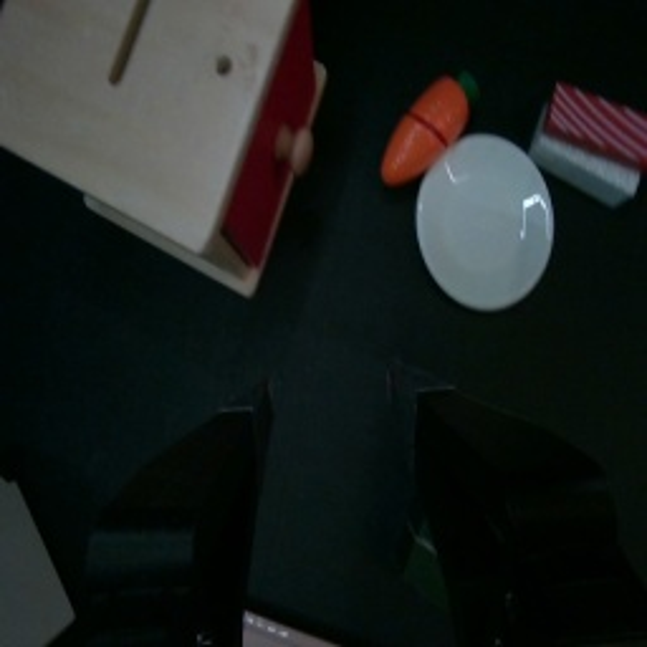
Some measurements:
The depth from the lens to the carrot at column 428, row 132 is 0.312 m.
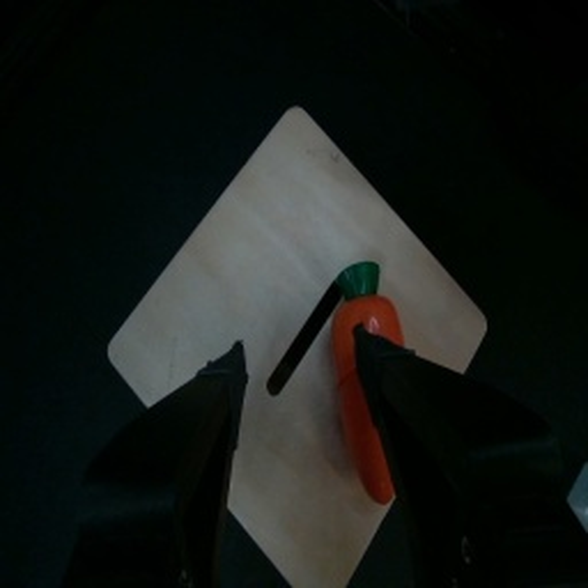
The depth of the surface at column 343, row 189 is 0.207 m.
